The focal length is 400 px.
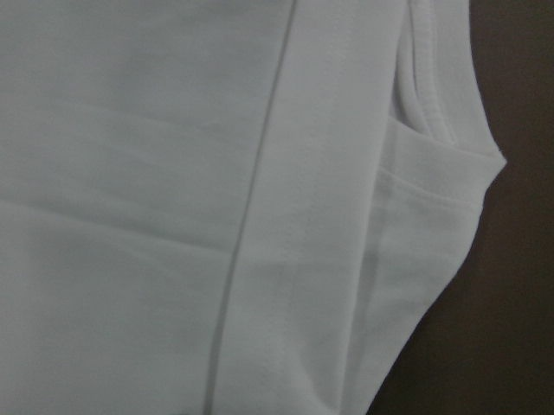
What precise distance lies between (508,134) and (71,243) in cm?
18.2

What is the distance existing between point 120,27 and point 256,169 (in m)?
0.074

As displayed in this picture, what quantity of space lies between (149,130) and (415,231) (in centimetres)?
11.0

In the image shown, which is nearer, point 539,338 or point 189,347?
point 189,347

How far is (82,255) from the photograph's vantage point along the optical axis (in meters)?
0.142

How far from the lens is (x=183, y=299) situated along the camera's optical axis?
14.5cm

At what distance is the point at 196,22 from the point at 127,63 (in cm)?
3.1

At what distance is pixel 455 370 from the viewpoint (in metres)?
0.160

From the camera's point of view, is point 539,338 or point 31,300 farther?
point 539,338

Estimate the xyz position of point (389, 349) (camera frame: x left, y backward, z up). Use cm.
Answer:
(-4.3, -15.5, -5.6)

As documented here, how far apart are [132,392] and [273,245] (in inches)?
2.81

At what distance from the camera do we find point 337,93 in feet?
0.527

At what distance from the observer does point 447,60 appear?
171 mm

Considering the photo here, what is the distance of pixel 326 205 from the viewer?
15.6 cm

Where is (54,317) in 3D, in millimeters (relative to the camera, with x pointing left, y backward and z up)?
(77, -138, -39)

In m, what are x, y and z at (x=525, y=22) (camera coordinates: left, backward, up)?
(-0.112, -0.180, 0.083)

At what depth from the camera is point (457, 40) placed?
0.172 meters

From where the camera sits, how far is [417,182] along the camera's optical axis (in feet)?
0.532

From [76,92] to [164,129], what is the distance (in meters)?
0.034

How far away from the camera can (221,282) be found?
5.82 inches
